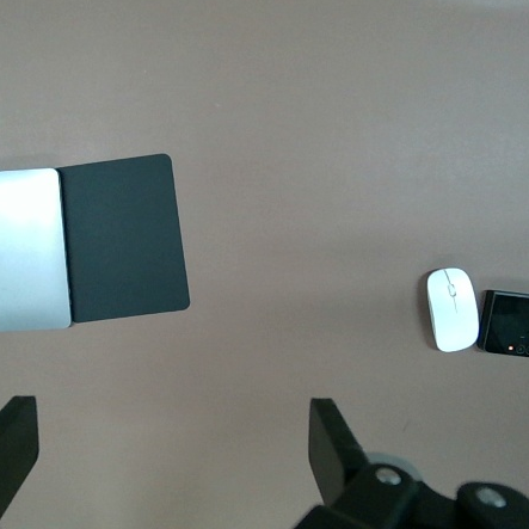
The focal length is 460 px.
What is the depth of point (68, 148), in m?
0.60
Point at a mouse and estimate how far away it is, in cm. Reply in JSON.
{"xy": [453, 309], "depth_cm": 59.8}
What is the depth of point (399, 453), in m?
0.64
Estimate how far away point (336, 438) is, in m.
0.12
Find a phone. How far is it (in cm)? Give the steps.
Location: (514, 321)
Endpoints: (507, 355), (515, 293)
Size in the image = sqrt((515 - 507)**2 + (355 - 293)**2) = 63 px
Actual size ~ 8.6 cm
Distance from the camera = focal length * actual size / size in the image = 460 * 8.6 / 63 = 62.8 cm
